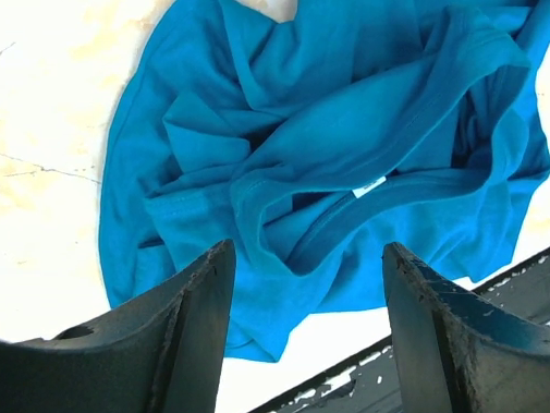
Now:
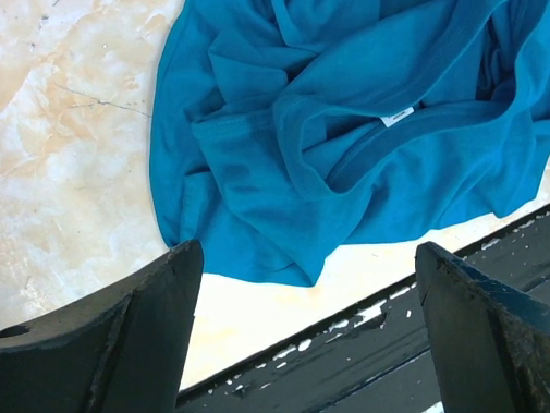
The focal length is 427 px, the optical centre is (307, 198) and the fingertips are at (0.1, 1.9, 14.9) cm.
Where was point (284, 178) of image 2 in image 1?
[244, 258]
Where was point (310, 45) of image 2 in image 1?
[277, 108]
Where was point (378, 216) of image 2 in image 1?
[348, 284]
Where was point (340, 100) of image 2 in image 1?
[308, 167]
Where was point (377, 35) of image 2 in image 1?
[348, 100]
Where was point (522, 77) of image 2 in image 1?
[499, 150]
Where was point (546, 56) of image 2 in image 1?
[523, 125]
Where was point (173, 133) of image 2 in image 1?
[126, 202]
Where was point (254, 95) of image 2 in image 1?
[213, 165]
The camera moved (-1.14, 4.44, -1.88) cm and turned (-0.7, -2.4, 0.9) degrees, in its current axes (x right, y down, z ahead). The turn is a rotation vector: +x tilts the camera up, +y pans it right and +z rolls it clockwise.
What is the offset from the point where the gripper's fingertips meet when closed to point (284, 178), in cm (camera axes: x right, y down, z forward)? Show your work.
In image 1: (244, 258)
Lens distortion: small
Corrected for the turn = (244, 258) rotated by (0.7, 2.4, -0.9) degrees = (263, 253)
Disparity in y = 253 - 178 = 75 px
Pixels from centre = 253 - 198 = 55 px
Depth = (focal length * move down - pixels from centre * move ahead) / disparity = (427 * 4.44 - 55 * (-1.88)) / 75 = (1895.88 - (-103.4)) / 75 = 1999.28 / 75 = 26.7 cm
Right of the camera = (x - centre x) * depth / focal length = (284 - 307) * 26.7 / 427 = -1.4 cm
Down from the camera = (y - centre y) * depth / focal length = (178 - 198) * 26.7 / 427 = -1.3 cm
Offset = (right, down, depth) - fingertips = (-1.4, -1.3, 26.7) - (0.1, 1.9, 14.9) = (-1.5, -3.2, 11.8) cm
Would closing now pinch that exact spot? no
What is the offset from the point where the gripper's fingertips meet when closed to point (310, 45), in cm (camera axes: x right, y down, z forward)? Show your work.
In image 1: (277, 108)
Lens distortion: small
Corrected for the turn = (277, 108) rotated by (0.7, 2.4, -0.9) degrees = (293, 103)
Disparity in y = 103 - 45 = 58 px
Pixels from centre = 103 - 198 = -95 px
Depth = (focal length * move down - pixels from centre * move ahead) / disparity = (427 * 4.44 - (-95) * (-1.88)) / 58 = (1895.88 - 178.6) / 58 = 1717.28 / 58 = 29.6 cm
Right of the camera = (x - centre x) * depth / focal length = (310 - 307) * 29.6 / 427 = 0.2 cm
Down from the camera = (y - centre y) * depth / focal length = (45 - 198) * 29.6 / 427 = -10.6 cm
Offset = (right, down, depth) - fingertips = (0.2, -10.6, 29.6) - (0.1, 1.9, 14.9) = (0.1, -12.5, 14.7) cm
Would closing now pinch that exact spot? no
